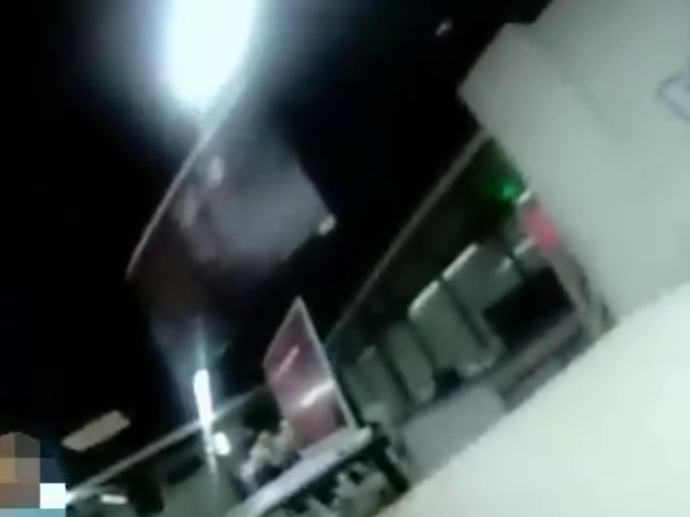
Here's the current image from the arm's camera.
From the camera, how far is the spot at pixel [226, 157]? 0.866 metres
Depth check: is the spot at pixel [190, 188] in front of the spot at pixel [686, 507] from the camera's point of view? no
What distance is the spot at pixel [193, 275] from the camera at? 0.961 metres
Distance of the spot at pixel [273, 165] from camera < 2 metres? yes
